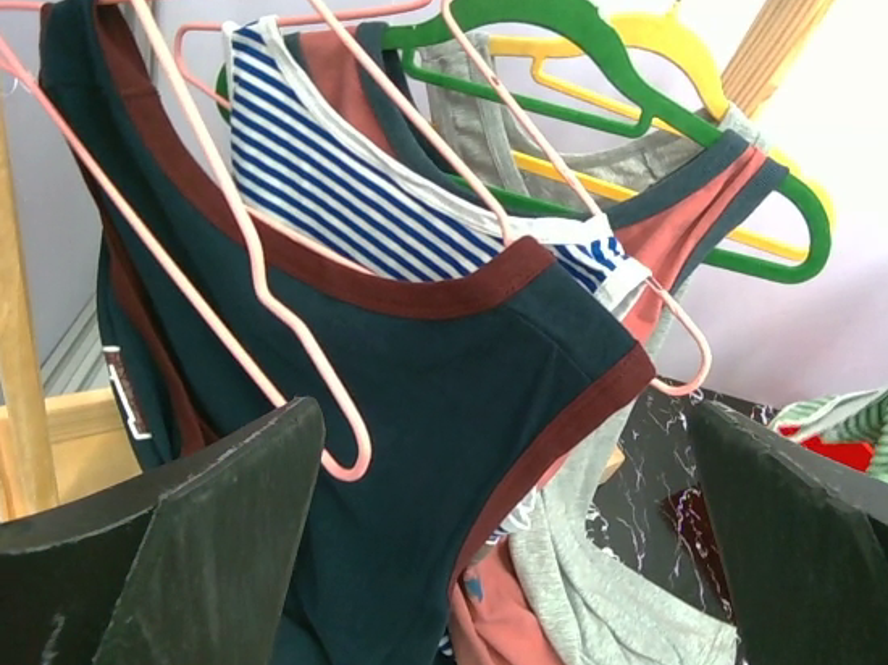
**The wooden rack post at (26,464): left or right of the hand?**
left

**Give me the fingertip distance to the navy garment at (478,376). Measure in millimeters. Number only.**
143

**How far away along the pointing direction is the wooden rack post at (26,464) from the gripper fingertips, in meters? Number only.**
0.100

